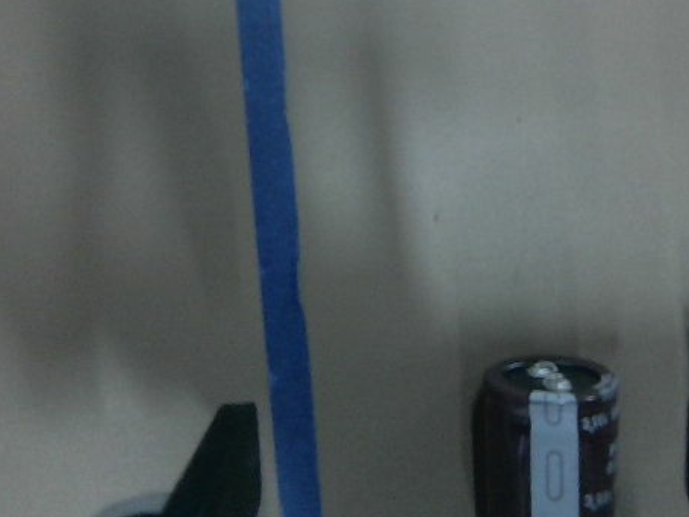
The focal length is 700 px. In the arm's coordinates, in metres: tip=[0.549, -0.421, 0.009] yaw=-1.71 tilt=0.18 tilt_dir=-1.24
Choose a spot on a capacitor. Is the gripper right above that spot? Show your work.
Capacitor: at (547, 411)
Going straight down, the gripper lands at: (453, 396)
Gap right in the image ≈ 0.013 m
Gap up in the image ≈ 0.006 m (measured in the arm's xy plane; from this camera angle, the point appears below the landing spot)
Image right, in the arm's axes = (cos(yaw), sin(yaw)) = (cos(-1.71), sin(-1.71)) = (-0.139, -0.990)
Image up, in the arm's axes = (-sin(yaw), cos(yaw)) = (0.990, -0.139)
Move = gap right · image right + gap up · image up = 0.013 · (-0.139, -0.990) + 0.006 · (0.990, -0.139) = (0.004, -0.014) m
New position = tip + move = (0.549, -0.421) + (0.004, -0.014) = (0.553, -0.435) m
Distance to move = √(0.004² + (-0.014)²) = 0.015 m
Lined up (within 0.02 m)? 0.015 < 0.02, so yes
